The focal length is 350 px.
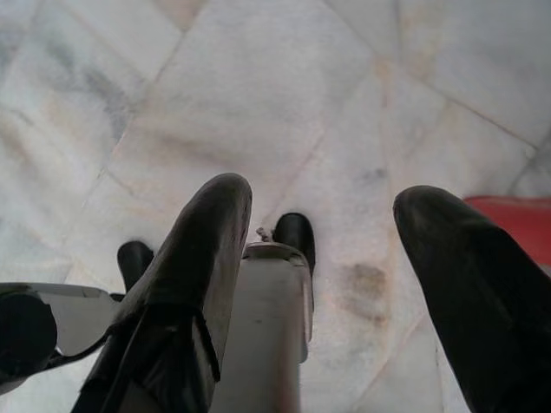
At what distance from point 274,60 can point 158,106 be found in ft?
0.745

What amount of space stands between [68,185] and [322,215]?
1.585 ft

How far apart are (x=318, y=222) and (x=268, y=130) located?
18.6cm

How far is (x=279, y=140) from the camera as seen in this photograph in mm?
627

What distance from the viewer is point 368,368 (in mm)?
638

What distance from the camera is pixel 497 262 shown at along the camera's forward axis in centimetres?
6.3

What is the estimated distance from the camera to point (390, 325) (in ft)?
2.064

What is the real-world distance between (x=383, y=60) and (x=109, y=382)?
0.647 metres

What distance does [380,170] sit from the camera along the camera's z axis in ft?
2.010

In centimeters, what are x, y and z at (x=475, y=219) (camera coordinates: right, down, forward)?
(4.3, 0.3, 7.5)

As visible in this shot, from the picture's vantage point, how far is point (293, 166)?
0.627m

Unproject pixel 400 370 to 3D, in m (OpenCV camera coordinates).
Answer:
(0.223, 0.294, 0.632)

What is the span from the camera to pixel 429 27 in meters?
0.594

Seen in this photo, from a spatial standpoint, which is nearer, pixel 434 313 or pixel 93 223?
pixel 434 313

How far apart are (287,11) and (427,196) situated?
62.3 cm

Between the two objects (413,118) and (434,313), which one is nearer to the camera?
(434,313)

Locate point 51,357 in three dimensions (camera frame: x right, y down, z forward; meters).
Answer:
(-0.214, 0.144, 0.339)

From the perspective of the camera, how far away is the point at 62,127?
2.207 feet

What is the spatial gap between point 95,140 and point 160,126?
12.9 cm

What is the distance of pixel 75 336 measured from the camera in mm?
368
